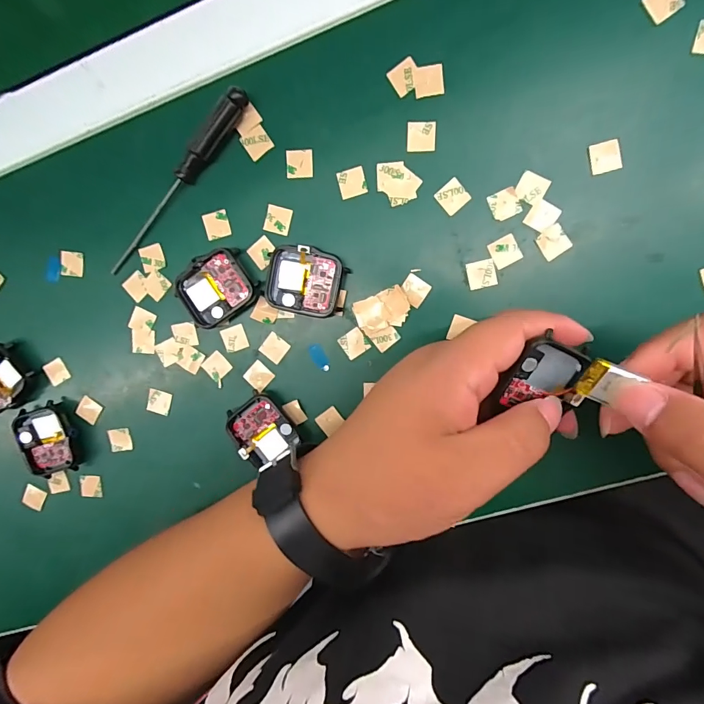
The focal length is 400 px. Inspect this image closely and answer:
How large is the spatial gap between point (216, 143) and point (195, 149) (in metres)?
0.012

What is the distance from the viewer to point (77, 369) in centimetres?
27.1

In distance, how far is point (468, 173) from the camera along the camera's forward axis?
0.736 feet

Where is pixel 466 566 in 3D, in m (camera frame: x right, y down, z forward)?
(0.061, 0.113, 0.212)

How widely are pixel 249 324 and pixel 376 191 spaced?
0.110 meters

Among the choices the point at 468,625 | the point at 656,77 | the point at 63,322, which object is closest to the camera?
the point at 468,625

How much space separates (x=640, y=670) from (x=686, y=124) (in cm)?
26.5

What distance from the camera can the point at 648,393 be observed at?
154 mm

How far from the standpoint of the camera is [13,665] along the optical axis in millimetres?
220

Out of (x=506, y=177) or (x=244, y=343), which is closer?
(x=506, y=177)

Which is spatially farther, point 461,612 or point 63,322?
point 63,322

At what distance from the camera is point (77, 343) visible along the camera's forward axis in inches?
10.59

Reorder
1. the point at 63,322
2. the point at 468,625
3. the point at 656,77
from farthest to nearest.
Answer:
the point at 63,322
the point at 656,77
the point at 468,625

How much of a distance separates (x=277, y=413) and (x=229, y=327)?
0.203 feet

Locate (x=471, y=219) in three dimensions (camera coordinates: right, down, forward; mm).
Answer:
(68, -75, 227)

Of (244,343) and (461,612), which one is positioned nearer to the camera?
(461,612)

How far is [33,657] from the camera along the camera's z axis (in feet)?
0.723

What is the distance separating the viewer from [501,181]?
8.75 inches

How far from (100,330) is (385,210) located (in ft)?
0.660

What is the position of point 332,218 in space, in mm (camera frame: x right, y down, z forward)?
(-12, -79, 236)

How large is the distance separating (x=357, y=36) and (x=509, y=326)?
0.599 ft

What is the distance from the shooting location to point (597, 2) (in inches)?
8.15

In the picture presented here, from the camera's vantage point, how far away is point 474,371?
0.168m
